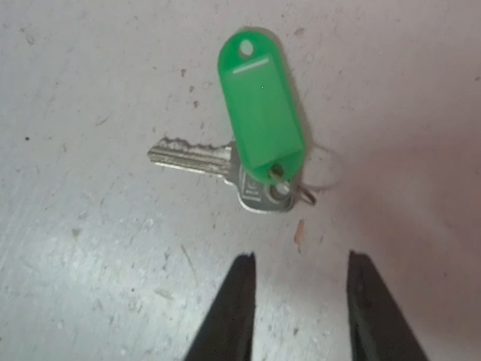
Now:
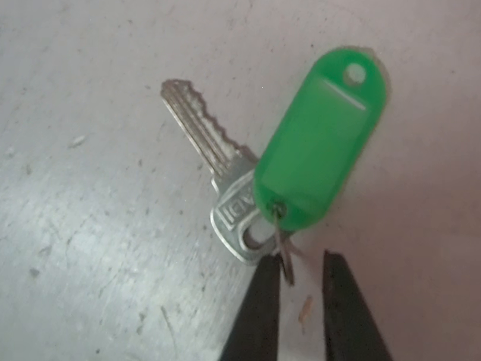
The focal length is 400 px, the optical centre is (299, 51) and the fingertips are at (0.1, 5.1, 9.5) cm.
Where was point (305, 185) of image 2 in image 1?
[283, 144]
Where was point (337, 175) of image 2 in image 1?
[293, 122]
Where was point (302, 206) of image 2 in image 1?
[290, 158]
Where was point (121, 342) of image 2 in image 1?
[151, 280]
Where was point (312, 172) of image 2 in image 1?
[278, 131]
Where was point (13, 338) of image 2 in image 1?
[63, 288]
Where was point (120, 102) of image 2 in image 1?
[134, 83]
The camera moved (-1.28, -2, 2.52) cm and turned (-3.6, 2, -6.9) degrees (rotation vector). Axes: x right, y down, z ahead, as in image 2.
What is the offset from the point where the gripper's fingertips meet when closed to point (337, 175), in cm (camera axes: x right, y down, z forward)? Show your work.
In image 1: (293, 122)
Lens distortion: small
Corrected for the turn = (293, 122) rotated by (3.6, -2, 6.9) degrees = (272, 94)
Disparity in y = 94 - 175 = -81 px
Pixels from centre = 94 - 51 = 43 px
Depth = (focal length * move down - pixels from centre * move ahead) / disparity = (400 * (-2) - 43 * 2.52) / (-81) = (-800 - 108.36) / (-81) = -908.36 / (-81) = 11.2 cm
Right of the camera: about 1.1 cm
Down from the camera: about 3.2 cm
Offset = (right, down, depth) - fingertips = (1.1, 3.2, 11.2) - (0.1, 5.1, 9.5) = (1.0, -1.9, 1.7) cm
Between the fingers? no
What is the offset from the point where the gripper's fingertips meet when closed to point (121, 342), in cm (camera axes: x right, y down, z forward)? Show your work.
In image 1: (151, 280)
Lens distortion: small
Corrected for the turn = (151, 280) rotated by (3.6, -2, 6.9) degrees = (115, 231)
Disparity in y = 231 - 342 = -111 px
Pixels from centre = 231 - 51 = 180 px
Depth = (focal length * move down - pixels from centre * move ahead) / disparity = (400 * (-2) - 180 * 2.52) / (-111) = (-800 - 453.6) / (-111) = -1253.6 / (-111) = 11.3 cm
Right of the camera: about -5.0 cm
Down from the camera: about 7.7 cm
Offset = (right, down, depth) - fingertips = (-5.0, 7.7, 11.3) - (0.1, 5.1, 9.5) = (-5.1, 2.6, 1.8) cm
Between the fingers? no
